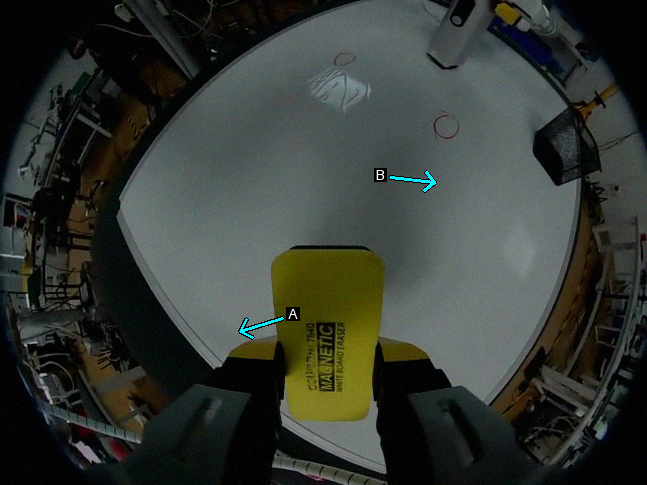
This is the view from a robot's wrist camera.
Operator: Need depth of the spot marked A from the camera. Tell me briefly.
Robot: 182 mm, roughly.
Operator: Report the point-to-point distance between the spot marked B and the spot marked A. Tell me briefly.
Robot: Just about 236 mm.
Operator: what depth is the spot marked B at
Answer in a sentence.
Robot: The camera is 180 mm from the spot marked B.
